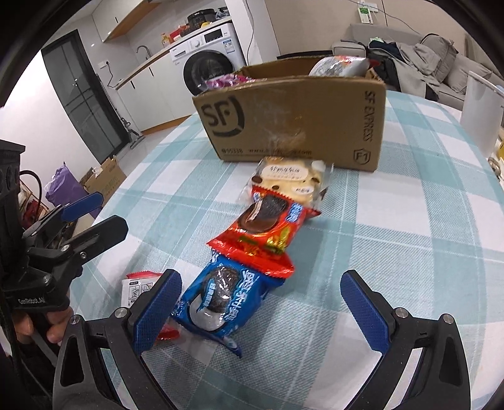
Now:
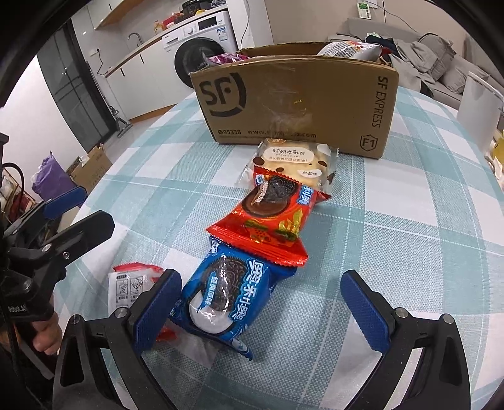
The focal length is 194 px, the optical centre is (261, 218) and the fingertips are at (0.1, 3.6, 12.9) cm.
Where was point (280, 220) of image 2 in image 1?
[268, 236]
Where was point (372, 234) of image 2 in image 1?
[361, 246]
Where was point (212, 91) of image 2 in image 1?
[213, 114]
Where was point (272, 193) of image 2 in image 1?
[264, 211]
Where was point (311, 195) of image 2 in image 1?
[300, 213]
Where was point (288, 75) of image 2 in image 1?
[280, 96]
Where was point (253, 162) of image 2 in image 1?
[251, 181]
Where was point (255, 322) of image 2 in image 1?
[247, 324]
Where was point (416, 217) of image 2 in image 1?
[408, 228]
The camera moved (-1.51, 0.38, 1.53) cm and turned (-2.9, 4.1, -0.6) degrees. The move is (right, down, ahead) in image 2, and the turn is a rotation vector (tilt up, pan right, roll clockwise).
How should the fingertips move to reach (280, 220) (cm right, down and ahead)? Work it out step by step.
In image 1: (268, 236)
Lens distortion: small
With the camera's turn undone = (268, 236) rotated by (2.9, -4.1, 0.6) degrees = (254, 226)
Parallax in x = 254 - 280 = -26 px
Pixels from centre = 254 - 261 = -7 px
Depth = (focal length * move right - pixels from centre * move ahead) / parallax = (194 * (-1.51) - (-7) * 1.53) / (-26) = (-292.94 - (-10.71)) / (-26) = -282.23 / (-26) = 10.9 cm
Right of the camera = (x - centre x) * depth / focal length = (280 - 261) * 10.9 / 194 = 1.1 cm
Down from the camera = (y - centre y) * depth / focal length = (220 - 218) * 10.9 / 194 = 0.1 cm
From the fingertips = (right, down, depth) - fingertips = (1.1, 0.1, 10.9) - (0.1, 3.6, 12.9) = (1.0, -3.5, -2.0) cm
If I closed now, would that point be between the fingertips? no
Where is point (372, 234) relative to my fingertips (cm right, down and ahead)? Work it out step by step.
In image 1: (361, 246)
Lens distortion: too large to triangulate
Depth by eye ~ 13.0 cm
Right of the camera ~ 8.4 cm
Down from the camera ~ 1.2 cm
From the fingertips = (right, down, depth) - fingertips = (8.4, 1.2, 13.0) - (0.1, 3.6, 12.9) = (8.3, -2.4, 0.1) cm
If I closed now, would that point be between the fingertips? no
